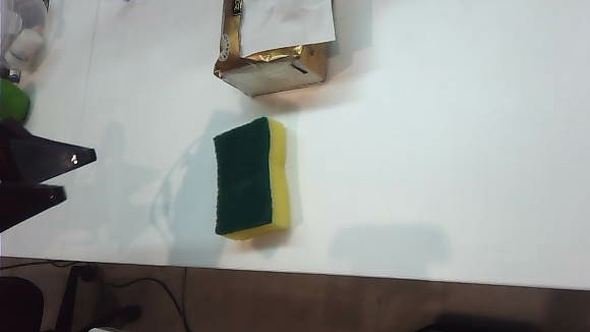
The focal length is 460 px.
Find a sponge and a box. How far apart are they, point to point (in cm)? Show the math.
Sponge: pixel (251, 180), depth ~ 42.5 cm
Box: pixel (295, 66), depth ~ 40.6 cm
Gap in the image plane ~ 10.7 cm
Depth gap = 42.5 - 40.6 = 1.9 cm
Distance = sqrt(gap in the image plane**2 + depth gap**2) = sqrt(10.7**2 + 1.9**2) = 10.9 cm
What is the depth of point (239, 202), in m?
0.43
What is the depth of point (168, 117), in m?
0.57
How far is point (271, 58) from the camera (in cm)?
39.9
